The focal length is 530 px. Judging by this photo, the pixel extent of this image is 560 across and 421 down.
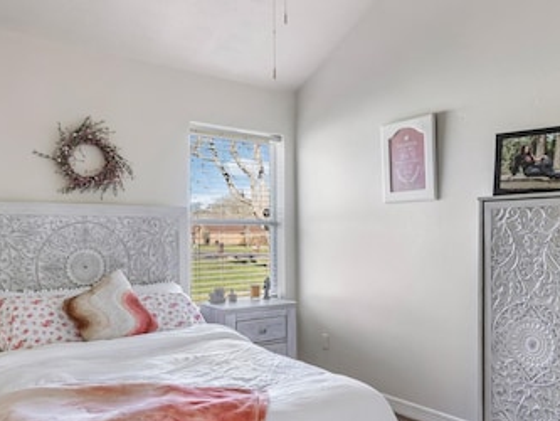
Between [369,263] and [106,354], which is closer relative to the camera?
[106,354]

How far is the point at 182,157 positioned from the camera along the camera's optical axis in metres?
4.05

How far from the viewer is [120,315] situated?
10.1ft

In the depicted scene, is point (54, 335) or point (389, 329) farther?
point (389, 329)

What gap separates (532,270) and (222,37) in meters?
2.60

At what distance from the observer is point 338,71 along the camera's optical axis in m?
4.22

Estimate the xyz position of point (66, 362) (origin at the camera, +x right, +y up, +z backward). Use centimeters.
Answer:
(-105, -75, -257)

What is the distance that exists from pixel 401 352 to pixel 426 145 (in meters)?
1.45

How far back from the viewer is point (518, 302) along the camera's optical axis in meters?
2.51

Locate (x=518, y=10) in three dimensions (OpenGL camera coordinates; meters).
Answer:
(1.37, 1.14, -3.07)

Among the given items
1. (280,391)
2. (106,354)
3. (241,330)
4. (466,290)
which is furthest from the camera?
(241,330)

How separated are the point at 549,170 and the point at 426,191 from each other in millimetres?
830

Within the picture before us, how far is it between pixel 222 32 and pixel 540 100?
2144 mm

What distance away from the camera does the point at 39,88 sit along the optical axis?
3451 mm

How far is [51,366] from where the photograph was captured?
250cm

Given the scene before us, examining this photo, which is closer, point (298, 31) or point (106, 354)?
point (106, 354)

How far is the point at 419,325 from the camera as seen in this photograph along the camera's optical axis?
140 inches

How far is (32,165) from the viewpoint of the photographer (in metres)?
3.42

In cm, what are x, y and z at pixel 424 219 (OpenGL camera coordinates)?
(97, -7, -355)

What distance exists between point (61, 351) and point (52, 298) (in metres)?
0.50

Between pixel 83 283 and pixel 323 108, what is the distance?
2.32 m

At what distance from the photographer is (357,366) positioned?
402 centimetres

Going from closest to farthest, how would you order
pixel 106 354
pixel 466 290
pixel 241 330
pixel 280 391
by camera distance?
pixel 280 391
pixel 106 354
pixel 466 290
pixel 241 330
